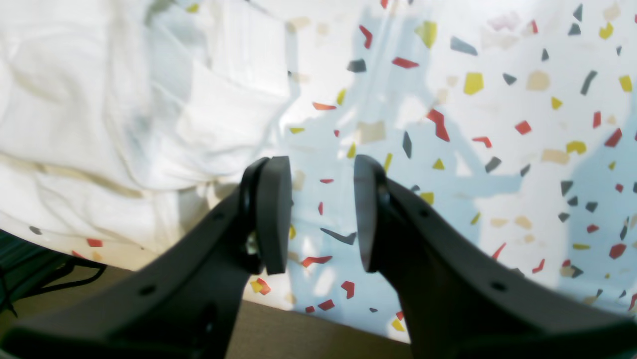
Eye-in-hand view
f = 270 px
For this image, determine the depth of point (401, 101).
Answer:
15.6cm.
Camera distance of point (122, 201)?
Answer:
14.7cm.
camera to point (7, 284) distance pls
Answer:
30.6cm.
